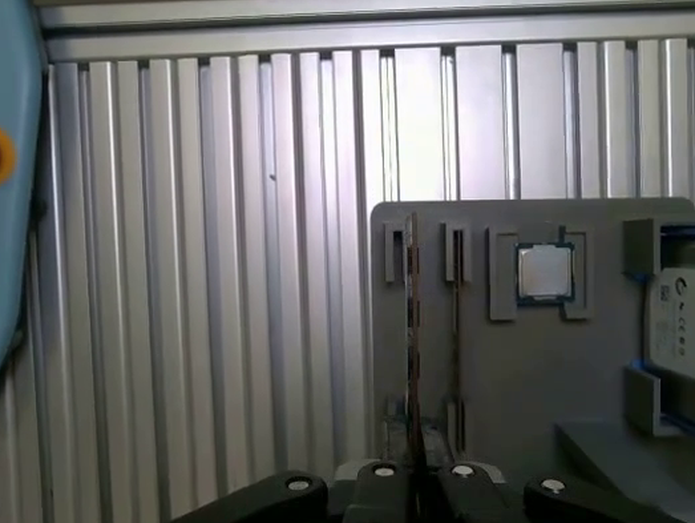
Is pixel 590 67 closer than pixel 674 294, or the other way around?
pixel 674 294

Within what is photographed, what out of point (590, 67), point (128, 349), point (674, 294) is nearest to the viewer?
point (674, 294)

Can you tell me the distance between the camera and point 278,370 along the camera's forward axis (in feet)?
1.135

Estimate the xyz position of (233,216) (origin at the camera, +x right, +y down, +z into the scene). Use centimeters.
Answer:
(-7.4, -2.9, 34.6)

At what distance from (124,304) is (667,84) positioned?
1.250ft

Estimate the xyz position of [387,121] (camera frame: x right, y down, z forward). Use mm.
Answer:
(26, -90, 338)

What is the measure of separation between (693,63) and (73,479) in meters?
0.494

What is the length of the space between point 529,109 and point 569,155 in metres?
0.039

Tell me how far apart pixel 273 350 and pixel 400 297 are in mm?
91

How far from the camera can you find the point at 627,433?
32.4cm

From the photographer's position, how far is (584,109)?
1.079 feet

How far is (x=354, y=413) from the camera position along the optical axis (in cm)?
34.3

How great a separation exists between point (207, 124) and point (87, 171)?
0.086 metres

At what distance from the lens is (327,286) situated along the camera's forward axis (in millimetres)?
343

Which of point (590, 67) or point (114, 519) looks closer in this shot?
point (590, 67)

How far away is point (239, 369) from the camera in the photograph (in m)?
0.347

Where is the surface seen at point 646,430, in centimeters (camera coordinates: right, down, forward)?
(17.6, 9.9, 29.6)

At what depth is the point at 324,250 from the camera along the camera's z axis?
0.342 metres

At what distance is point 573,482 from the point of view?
0.105 m

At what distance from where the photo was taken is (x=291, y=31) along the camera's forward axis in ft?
1.120

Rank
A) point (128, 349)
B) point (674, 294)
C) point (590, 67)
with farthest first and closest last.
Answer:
point (128, 349) > point (590, 67) > point (674, 294)

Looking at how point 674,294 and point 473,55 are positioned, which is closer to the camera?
point 674,294

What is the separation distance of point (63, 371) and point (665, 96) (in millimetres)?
433
